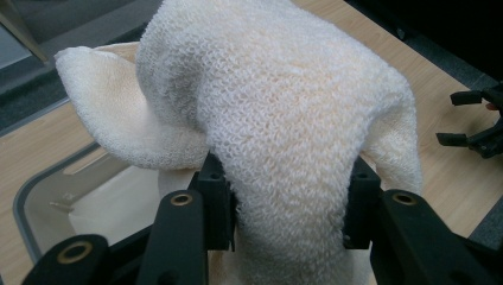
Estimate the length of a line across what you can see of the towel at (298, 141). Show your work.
Real size: about 12.9 cm
Endpoints: (99, 141), (416, 141)
Apparent size = 416 - 99 = 317 px
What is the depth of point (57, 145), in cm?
43.4
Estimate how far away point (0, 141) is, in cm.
43.5
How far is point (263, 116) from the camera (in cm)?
7.3
